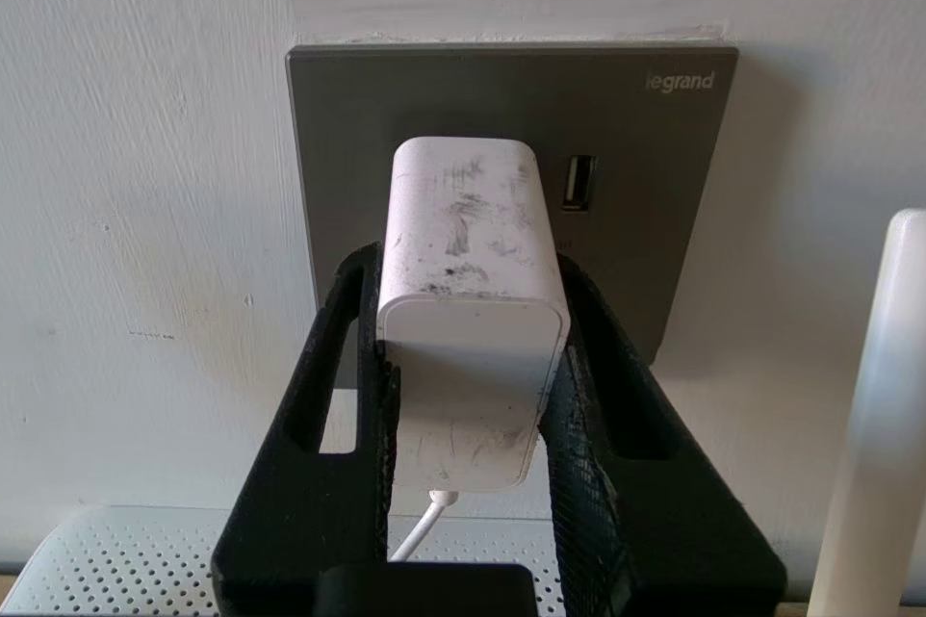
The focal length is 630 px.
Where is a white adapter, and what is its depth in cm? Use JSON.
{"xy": [474, 316], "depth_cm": 9.8}
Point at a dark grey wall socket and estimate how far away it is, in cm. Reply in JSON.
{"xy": [615, 109], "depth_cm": 12.8}
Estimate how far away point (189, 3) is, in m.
0.130
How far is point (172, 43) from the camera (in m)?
0.135
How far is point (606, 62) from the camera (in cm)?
12.4
